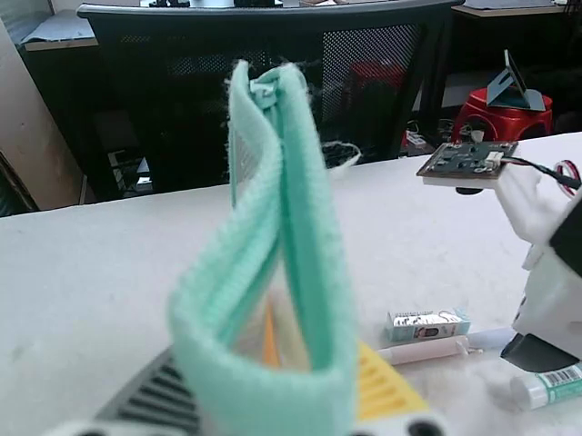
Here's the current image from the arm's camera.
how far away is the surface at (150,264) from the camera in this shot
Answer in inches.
15.3
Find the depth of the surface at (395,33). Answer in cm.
53.7
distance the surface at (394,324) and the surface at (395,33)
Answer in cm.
40.1
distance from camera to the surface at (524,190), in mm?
193
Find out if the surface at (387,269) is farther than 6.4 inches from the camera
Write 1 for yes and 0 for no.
1
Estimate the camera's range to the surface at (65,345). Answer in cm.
31.6
